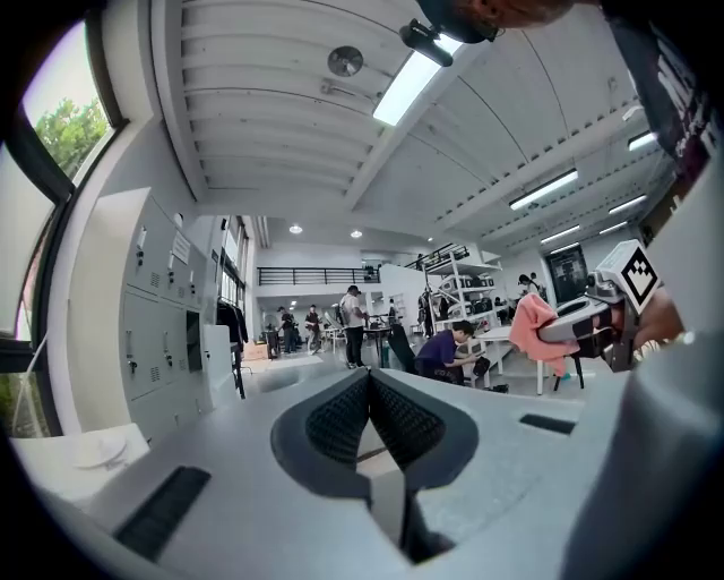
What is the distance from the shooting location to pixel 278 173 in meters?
1.590

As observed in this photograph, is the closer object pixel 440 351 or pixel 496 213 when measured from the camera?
pixel 440 351

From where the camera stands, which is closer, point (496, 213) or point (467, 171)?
point (467, 171)

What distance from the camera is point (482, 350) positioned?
198.2cm

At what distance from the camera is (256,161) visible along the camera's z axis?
1350mm

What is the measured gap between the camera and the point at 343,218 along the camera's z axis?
2202 millimetres

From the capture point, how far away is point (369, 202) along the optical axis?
7.775ft

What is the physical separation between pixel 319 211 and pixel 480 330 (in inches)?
118.32

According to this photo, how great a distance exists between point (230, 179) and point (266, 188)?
44.6 cm

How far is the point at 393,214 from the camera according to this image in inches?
103.17

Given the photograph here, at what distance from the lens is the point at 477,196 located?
90.22 inches

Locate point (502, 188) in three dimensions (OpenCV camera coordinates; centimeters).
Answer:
(204.9, -146.4, 190.4)

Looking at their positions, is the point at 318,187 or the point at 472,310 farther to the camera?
the point at 472,310

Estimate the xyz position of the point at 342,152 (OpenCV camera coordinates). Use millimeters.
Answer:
(-228, -1381, 1472)

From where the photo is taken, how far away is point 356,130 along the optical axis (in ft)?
4.084

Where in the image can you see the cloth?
[534,330]

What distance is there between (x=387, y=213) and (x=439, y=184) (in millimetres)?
894

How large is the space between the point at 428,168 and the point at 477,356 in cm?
233.8
